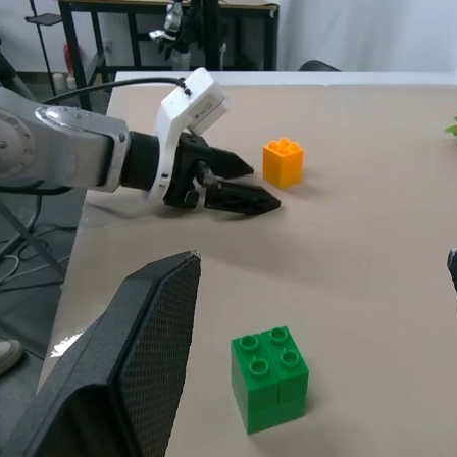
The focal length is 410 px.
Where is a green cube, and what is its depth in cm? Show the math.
Location: (269, 375)
Edge pixels: (257, 333), (284, 423)
Size in pixels = √((284 - 257)² + (423 - 333)²) = 94 px
Physical size ≈ 4.6 cm
Distance from the camera = focal length × physical size / size in pixels = 410 × 4.6 / 94 = 20.1 cm
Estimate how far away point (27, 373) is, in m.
1.07
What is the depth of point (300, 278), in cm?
29.1
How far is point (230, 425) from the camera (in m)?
0.20
